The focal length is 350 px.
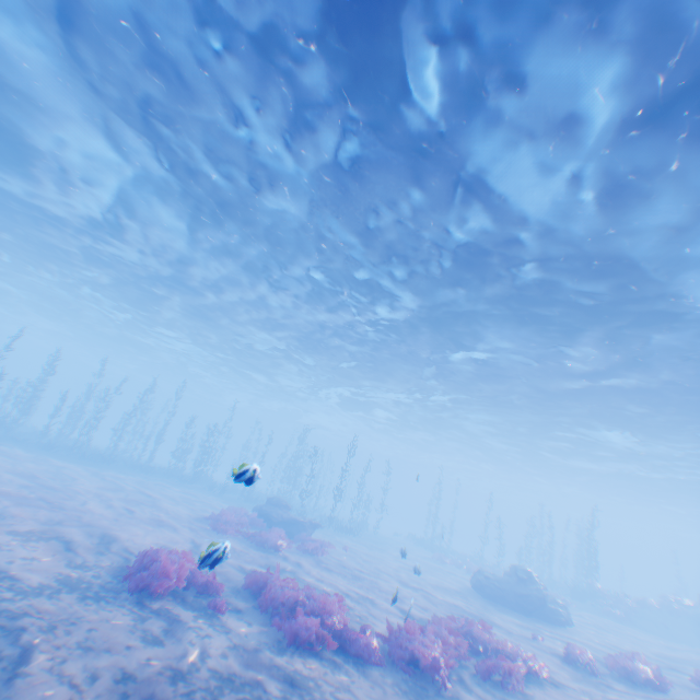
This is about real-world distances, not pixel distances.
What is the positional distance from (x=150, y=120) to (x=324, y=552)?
786 inches

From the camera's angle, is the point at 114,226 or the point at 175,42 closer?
the point at 175,42

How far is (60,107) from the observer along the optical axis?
12.4 metres

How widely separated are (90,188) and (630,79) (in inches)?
797

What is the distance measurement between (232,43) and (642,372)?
21774 mm

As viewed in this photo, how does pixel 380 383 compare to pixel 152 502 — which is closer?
pixel 152 502

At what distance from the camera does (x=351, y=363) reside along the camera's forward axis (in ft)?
94.4

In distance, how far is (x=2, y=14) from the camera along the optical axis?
9844mm

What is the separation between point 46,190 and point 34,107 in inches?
245

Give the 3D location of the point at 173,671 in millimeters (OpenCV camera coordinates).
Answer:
(-2872, 5220, 5691)

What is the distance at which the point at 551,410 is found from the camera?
26.0 m

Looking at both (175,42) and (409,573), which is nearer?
(175,42)

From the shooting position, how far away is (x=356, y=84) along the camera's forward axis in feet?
29.4

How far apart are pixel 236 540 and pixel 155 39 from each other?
17.9 meters

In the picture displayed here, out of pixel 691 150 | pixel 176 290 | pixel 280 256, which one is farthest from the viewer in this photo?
pixel 176 290

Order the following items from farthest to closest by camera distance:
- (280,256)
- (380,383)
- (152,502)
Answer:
(380,383) → (152,502) → (280,256)

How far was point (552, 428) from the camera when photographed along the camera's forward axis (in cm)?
2967

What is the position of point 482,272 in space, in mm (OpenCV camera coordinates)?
(5384, -3124, 14180)

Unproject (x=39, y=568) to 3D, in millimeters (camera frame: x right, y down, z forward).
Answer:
(-6869, 4834, 7754)

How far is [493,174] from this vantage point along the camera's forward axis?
10.2 m

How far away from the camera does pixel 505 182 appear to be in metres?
10.3

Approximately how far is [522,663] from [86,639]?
1009cm

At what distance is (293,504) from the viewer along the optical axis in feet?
125
